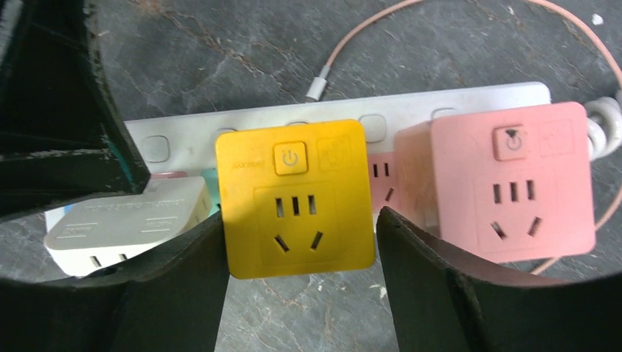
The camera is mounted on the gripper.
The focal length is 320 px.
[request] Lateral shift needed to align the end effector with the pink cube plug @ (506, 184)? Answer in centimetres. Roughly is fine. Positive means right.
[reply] 8
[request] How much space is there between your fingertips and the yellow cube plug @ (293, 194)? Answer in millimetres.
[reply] 29
